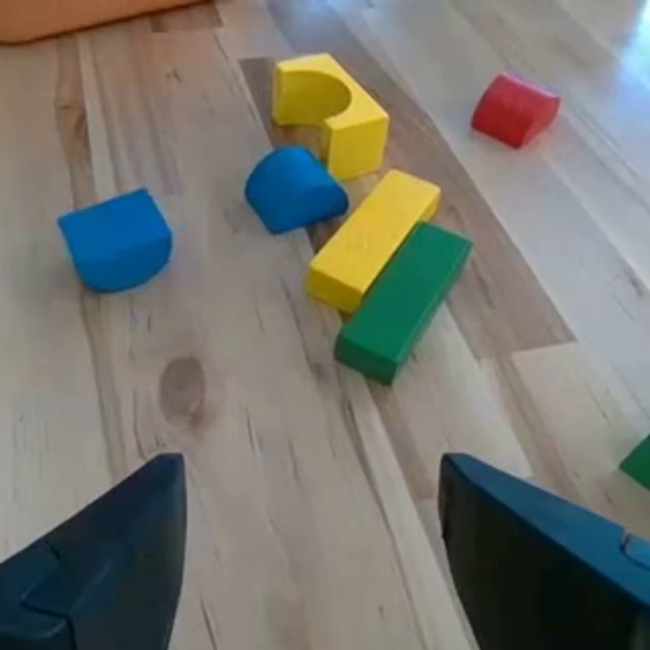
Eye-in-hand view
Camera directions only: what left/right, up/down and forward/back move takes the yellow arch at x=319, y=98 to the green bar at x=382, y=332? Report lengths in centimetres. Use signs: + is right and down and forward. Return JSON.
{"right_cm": 1.5, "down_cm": 11.8, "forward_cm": -8.2}
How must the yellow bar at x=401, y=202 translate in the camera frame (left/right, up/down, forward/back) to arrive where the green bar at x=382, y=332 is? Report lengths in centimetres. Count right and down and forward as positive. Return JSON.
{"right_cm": -1.6, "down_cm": 5.7, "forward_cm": -4.2}
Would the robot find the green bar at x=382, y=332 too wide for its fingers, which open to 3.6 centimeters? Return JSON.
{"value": false}
